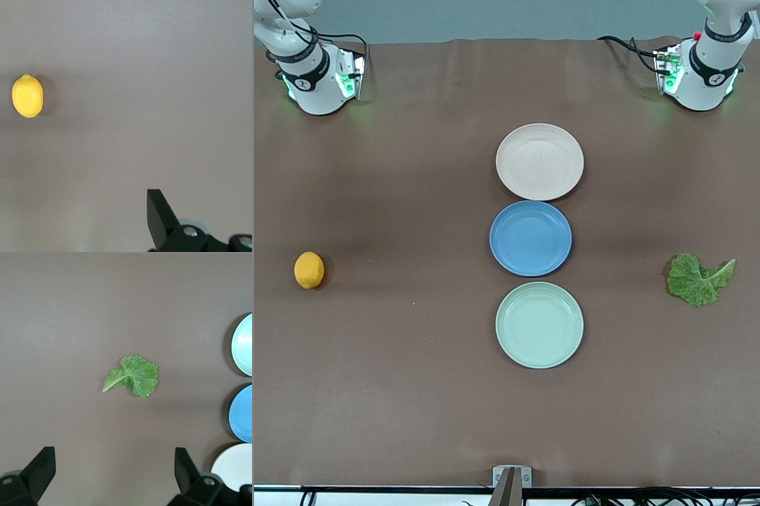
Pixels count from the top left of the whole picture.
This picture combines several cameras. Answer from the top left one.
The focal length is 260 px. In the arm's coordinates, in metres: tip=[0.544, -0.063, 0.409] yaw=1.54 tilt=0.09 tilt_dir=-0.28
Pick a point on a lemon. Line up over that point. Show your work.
Lemon: pixel (27, 95)
Where the gripper would land: (84, 89)
Gap right in the image: about -0.113 m
Gap up in the image: about -0.003 m
Image right, in the arm's axes = (cos(yaw), sin(yaw)) = (cos(1.54), sin(1.54)) = (0.031, 1.000)
Image up, in the arm's axes = (-sin(yaw), cos(yaw)) = (-1.000, 0.031)
Move = gap right * image right + gap up * image up = -0.113 * (0.031, 1.000) + (-0.003) * (-1.000, 0.031) = (-0.001, -0.113) m
Goal = tip + move = (0.544, -0.063) + (-0.001, -0.113) = (0.543, -0.176) m
Distance to move = sqrt((-0.001)^2 + (-0.113)^2) = 0.113 m
Lined up to begin with (within 0.02 m)? 0.113 >= 0.02, so no
